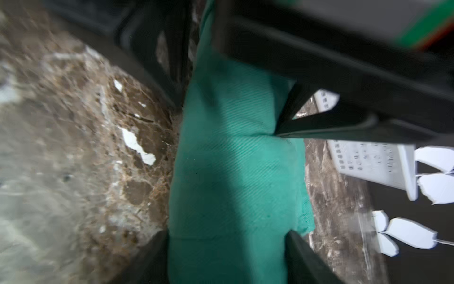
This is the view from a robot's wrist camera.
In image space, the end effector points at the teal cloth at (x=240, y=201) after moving up.
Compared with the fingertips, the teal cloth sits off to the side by 0.7 centimeters to the right.
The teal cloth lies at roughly 7.7 centimeters from the camera.
